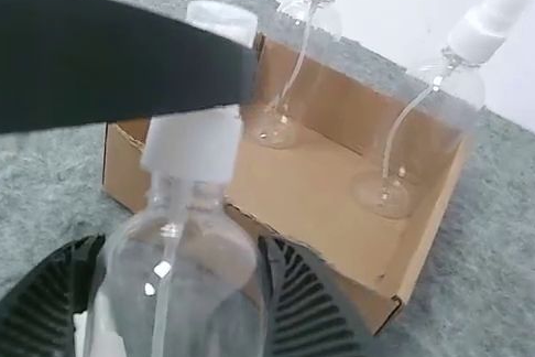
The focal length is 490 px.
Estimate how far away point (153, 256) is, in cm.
12.0
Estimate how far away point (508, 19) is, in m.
0.23
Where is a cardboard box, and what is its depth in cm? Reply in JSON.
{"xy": [288, 192], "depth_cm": 32.1}
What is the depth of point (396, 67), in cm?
46.2
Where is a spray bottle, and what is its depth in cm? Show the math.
Pixel: (305, 23)
Opposite edges: (274, 16), (335, 41)
Size in pixels = sqrt((335 - 274)^2 + (41 - 16)^2) = 66 px
Physical size ≈ 4.1 cm
Distance from the camera = focal length * physical size / size in pixels = 490 * 4.1 / 66 = 30.4 cm
